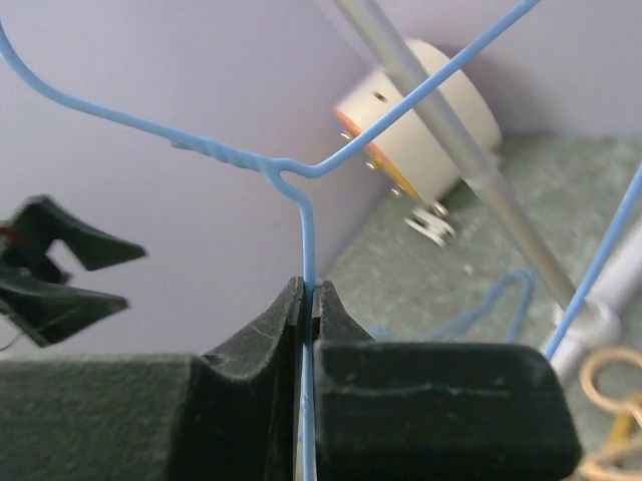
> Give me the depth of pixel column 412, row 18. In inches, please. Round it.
Pixel column 412, row 18 sits 25 in from the camera.
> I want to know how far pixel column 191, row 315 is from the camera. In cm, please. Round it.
From the lens, pixel column 191, row 315 is about 80 cm away.
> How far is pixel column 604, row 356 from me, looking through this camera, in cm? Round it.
The camera sees pixel column 604, row 356 at a depth of 40 cm.
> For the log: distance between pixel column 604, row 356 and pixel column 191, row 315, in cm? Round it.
The Euclidean distance from pixel column 604, row 356 to pixel column 191, row 315 measures 69 cm.
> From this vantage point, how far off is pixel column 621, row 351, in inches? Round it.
The camera sees pixel column 621, row 351 at a depth of 16 in.
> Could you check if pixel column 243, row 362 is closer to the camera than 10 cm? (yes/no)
yes
